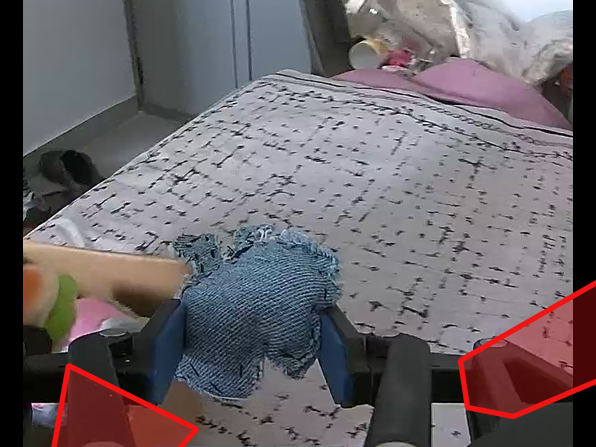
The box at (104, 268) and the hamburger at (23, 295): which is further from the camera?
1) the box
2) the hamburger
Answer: 1) the box
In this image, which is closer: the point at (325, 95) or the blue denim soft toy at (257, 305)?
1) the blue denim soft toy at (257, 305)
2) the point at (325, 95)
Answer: 1) the blue denim soft toy at (257, 305)
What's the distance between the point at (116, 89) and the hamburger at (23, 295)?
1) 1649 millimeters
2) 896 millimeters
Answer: 1) 1649 millimeters
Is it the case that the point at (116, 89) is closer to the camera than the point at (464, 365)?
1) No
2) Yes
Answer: 1) No
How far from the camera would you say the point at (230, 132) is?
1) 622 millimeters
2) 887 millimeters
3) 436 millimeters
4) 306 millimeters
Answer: 1) 622 millimeters
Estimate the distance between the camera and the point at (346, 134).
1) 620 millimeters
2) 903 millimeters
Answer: 1) 620 millimeters
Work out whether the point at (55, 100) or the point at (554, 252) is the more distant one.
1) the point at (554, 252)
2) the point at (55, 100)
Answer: 2) the point at (55, 100)
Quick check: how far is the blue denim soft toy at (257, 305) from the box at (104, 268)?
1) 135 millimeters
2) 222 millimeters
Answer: 2) 222 millimeters
